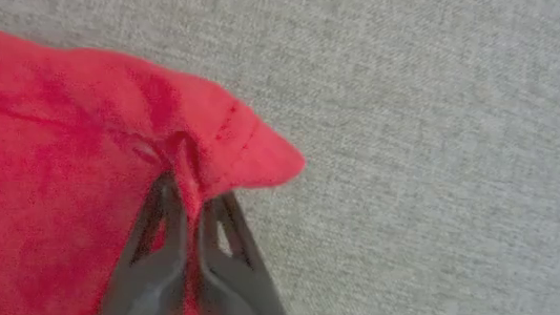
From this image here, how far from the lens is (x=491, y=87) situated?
6.05 inches

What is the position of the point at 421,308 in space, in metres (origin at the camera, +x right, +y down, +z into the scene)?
(0.036, 0.040, 0.148)

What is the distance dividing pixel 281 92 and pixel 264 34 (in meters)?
0.016

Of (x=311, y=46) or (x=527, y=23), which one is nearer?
(x=311, y=46)

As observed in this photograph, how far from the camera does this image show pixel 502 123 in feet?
0.508

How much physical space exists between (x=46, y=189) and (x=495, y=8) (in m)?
0.128

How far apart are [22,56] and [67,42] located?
15 millimetres

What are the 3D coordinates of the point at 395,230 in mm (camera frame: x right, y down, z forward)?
(29, 19, 145)

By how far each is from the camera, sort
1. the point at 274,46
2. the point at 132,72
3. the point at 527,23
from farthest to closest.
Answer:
the point at 527,23 > the point at 274,46 > the point at 132,72

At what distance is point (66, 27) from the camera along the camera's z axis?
0.384 ft

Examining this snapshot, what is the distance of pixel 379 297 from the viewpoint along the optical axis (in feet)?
0.474

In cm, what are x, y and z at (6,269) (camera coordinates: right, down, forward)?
(-6.2, 2.6, 11.1)

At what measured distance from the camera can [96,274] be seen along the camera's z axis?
11.5 centimetres

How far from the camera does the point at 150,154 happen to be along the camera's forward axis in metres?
0.113

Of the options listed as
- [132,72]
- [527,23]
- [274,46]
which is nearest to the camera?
[132,72]

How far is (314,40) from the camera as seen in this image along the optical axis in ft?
0.450

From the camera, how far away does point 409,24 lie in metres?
0.146

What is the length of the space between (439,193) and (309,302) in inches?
1.78

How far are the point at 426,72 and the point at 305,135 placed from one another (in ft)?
0.124

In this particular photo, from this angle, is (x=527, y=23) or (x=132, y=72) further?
(x=527, y=23)

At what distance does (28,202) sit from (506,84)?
0.129 metres

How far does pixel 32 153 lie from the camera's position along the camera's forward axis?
110 millimetres
